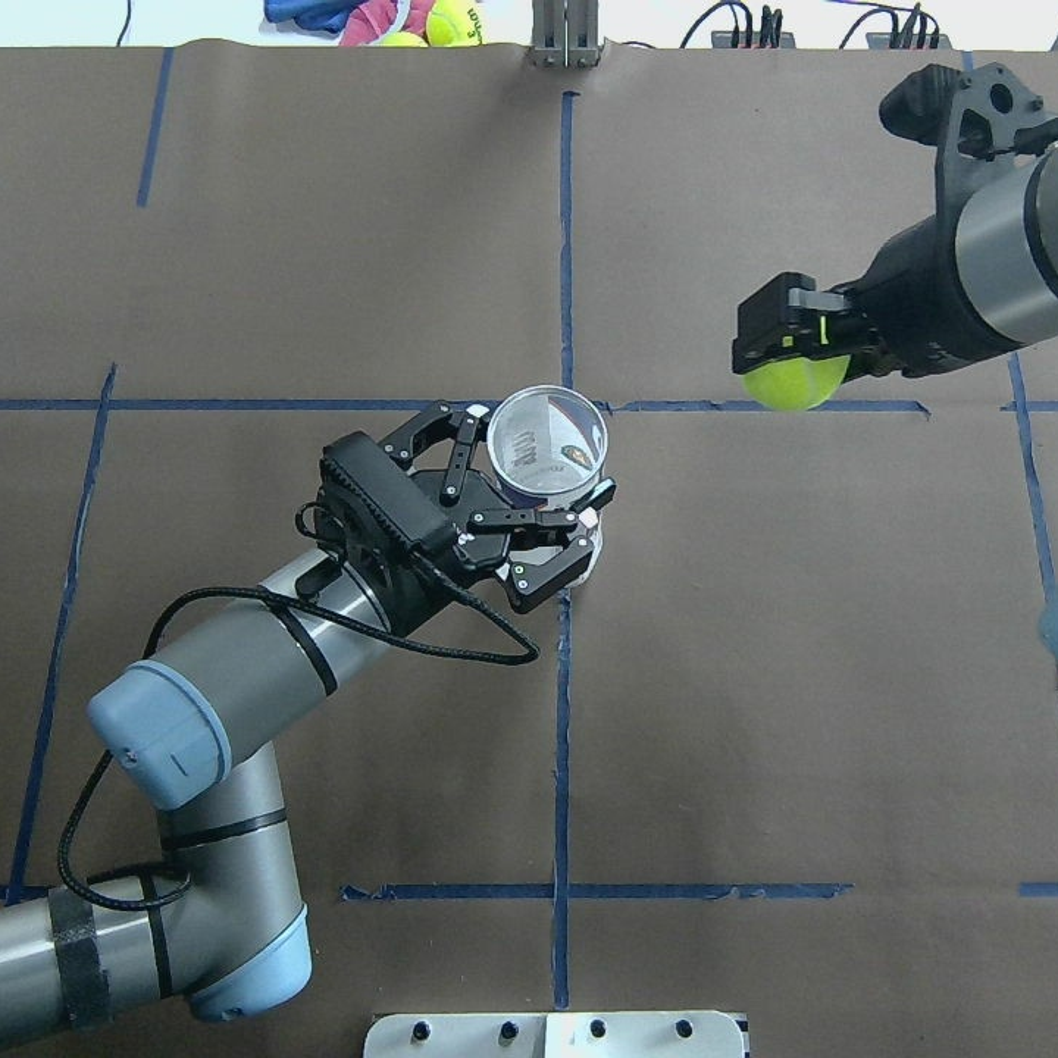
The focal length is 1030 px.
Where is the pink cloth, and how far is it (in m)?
(372, 18), 1.164 m
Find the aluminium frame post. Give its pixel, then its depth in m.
(565, 33), 0.992 m
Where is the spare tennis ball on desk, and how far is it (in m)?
(448, 22), 1.115 m
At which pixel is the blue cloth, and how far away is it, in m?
(331, 16), 1.170 m
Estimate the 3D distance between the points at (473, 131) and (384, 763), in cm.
60.9
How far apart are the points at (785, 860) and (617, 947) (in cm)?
13.9
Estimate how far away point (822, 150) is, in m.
0.995
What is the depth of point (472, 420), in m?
0.664
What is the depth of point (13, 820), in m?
0.768
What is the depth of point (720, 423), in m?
0.891
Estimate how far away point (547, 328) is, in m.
0.927
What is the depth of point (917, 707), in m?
0.807
